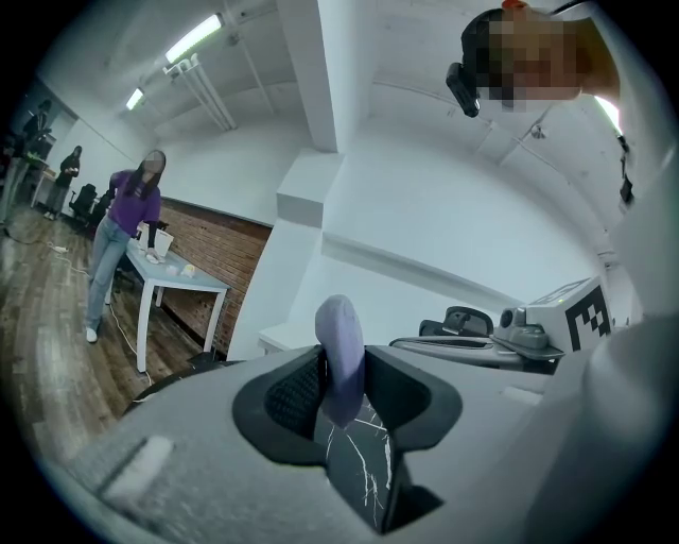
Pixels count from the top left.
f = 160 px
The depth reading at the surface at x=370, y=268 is 1.220 m.
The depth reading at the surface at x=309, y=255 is 1.106 m.
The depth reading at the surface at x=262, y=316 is 1.046 m.
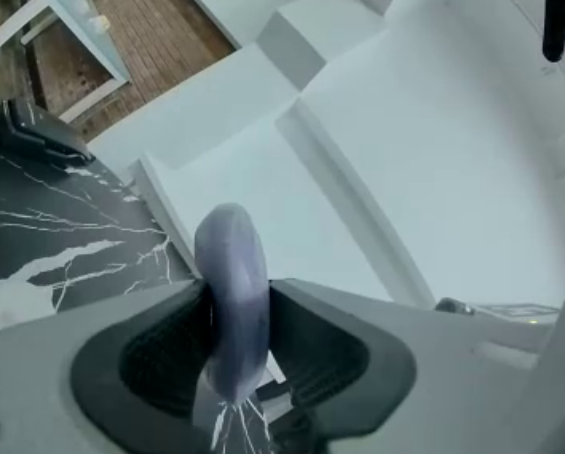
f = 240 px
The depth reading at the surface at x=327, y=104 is 1.081 m.
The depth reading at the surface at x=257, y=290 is 0.098 m.
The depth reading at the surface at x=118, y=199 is 0.415 m.
